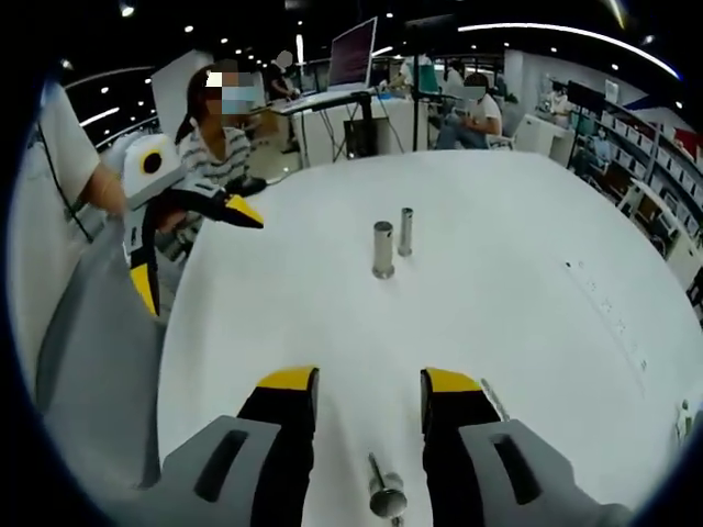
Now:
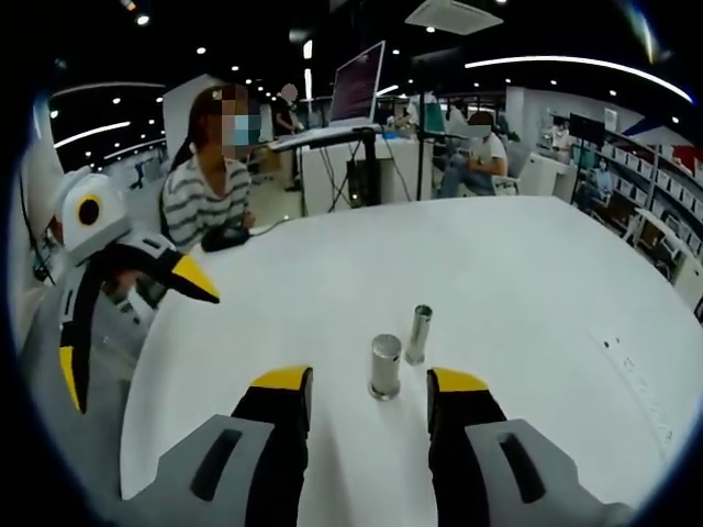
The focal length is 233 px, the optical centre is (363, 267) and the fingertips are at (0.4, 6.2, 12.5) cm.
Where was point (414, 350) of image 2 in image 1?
[404, 247]
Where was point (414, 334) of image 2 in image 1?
[402, 233]
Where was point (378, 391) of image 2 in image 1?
[378, 271]
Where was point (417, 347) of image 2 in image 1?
[406, 244]
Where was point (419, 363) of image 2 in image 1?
[409, 254]
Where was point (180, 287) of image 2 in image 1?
[231, 219]
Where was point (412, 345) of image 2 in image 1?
[401, 243]
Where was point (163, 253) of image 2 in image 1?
[216, 193]
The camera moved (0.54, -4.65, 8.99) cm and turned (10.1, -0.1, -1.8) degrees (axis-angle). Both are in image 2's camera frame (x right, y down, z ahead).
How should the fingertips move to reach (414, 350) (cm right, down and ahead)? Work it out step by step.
Match in image 1: (404, 247)
Lens distortion: too large to triangulate
Estimated depth ≈ 18.7 cm
Right of the camera ≈ 4.4 cm
Down from the camera ≈ 7.1 cm
From the fingertips = (right, down, depth) - fingertips = (4.4, 7.1, 18.7) - (0.4, 6.2, 12.5) = (4.0, 0.9, 6.2) cm
Between the fingers? no
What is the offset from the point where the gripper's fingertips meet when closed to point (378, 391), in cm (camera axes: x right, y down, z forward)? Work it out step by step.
Match in image 1: (378, 271)
Lens distortion: too large to triangulate
Estimated depth ≈ 16.6 cm
Right of the camera ≈ 1.2 cm
Down from the camera ≈ 9.8 cm
From the fingertips = (right, down, depth) - fingertips = (1.2, 9.8, 16.6) - (0.4, 6.2, 12.5) = (0.8, 3.6, 4.1) cm
Between the fingers? no
